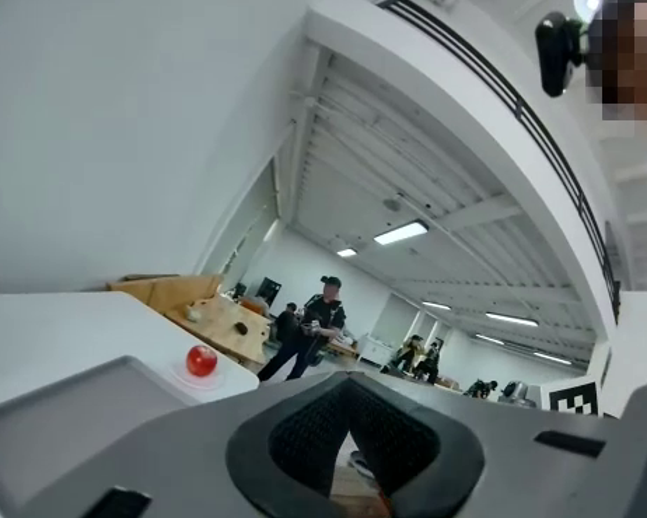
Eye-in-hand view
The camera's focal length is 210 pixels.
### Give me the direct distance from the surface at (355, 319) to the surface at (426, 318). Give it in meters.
1.802 m.

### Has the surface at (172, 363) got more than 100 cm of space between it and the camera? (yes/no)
No.

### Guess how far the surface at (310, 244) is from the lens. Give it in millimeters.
4991 mm.

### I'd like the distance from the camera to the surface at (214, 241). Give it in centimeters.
170.2 cm.

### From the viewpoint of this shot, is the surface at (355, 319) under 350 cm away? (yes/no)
No.

